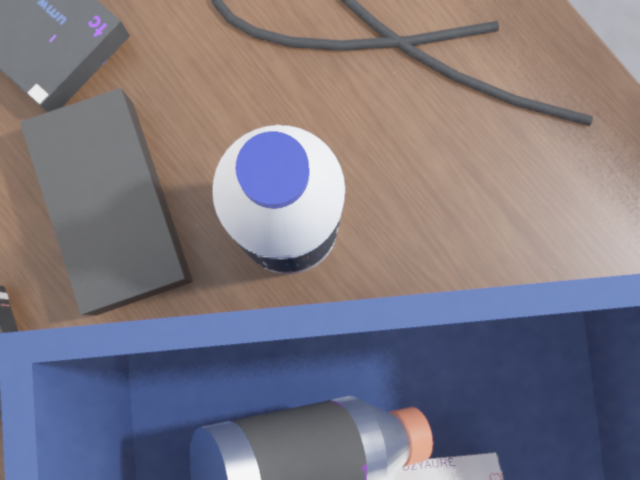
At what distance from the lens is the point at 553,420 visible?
492 millimetres

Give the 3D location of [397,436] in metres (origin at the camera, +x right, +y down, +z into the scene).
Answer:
(0.040, 0.102, 0.429)

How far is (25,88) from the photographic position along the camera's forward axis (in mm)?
489

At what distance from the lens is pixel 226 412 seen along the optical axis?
1.614ft

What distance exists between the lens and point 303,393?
1.618 ft

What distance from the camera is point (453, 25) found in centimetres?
52.2

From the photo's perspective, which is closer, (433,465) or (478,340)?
(433,465)

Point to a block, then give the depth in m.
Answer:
(105,203), 0.476 m

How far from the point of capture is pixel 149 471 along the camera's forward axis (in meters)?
0.488

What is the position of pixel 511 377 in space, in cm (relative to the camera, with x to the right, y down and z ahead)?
(11.4, 8.2, 49.5)

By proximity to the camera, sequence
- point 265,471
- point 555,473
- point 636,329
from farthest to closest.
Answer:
1. point 555,473
2. point 636,329
3. point 265,471

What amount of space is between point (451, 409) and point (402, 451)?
72mm

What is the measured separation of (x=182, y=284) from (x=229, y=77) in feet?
0.434

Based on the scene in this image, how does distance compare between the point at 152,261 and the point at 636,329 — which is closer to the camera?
the point at 636,329

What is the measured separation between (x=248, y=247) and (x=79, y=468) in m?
0.127

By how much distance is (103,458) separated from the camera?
42.1 cm

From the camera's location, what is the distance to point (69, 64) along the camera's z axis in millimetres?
491

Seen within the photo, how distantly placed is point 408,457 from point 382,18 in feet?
0.879
